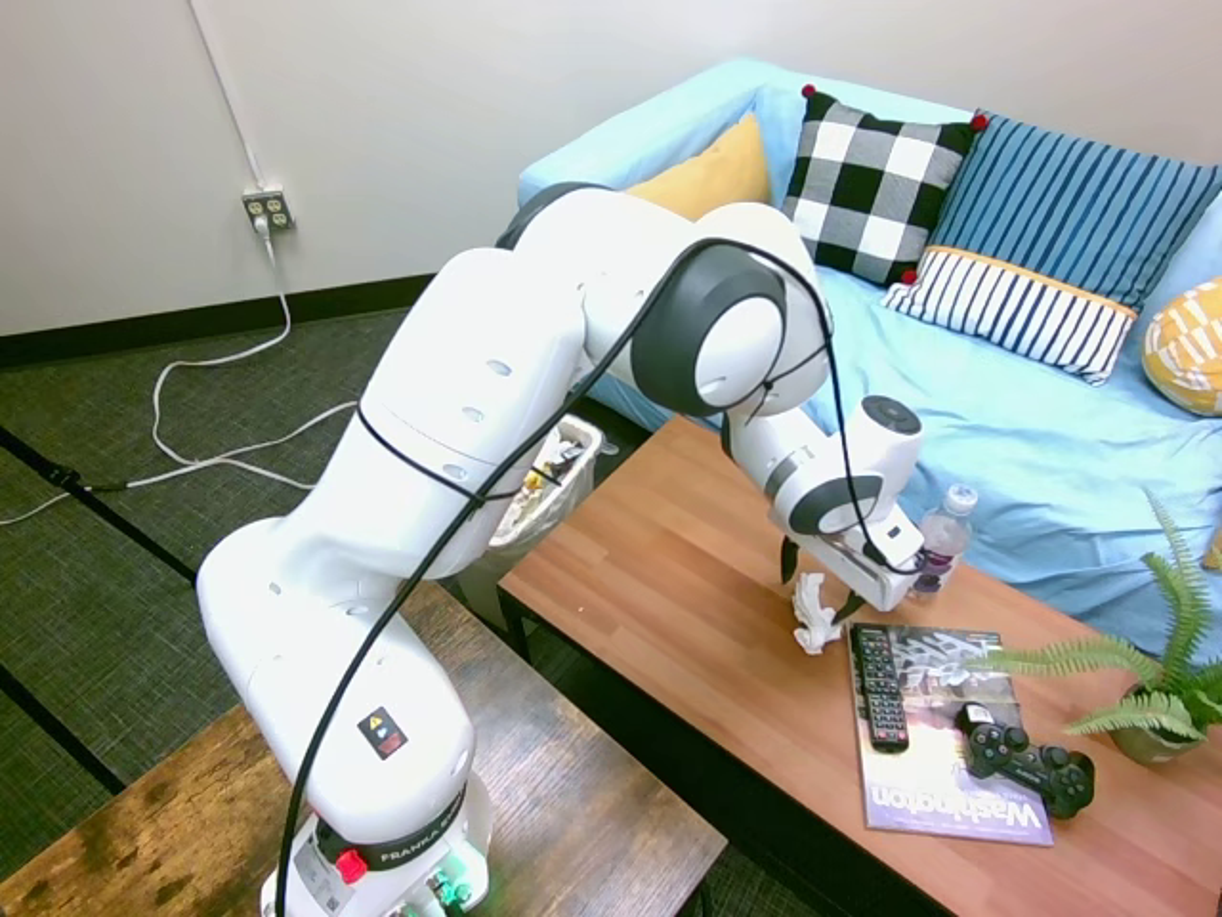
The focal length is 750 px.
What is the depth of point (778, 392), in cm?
59.0
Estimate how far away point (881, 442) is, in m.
0.767
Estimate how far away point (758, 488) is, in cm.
81.6
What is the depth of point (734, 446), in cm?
83.3
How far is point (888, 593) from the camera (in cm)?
87.0
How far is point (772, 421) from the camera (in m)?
0.811
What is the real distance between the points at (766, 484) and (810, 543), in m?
0.195
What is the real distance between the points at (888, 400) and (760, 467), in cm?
15.2
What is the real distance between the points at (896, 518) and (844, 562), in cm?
8.7
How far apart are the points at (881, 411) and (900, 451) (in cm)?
4.6
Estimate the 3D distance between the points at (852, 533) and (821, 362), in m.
0.337
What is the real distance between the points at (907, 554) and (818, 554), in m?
0.128
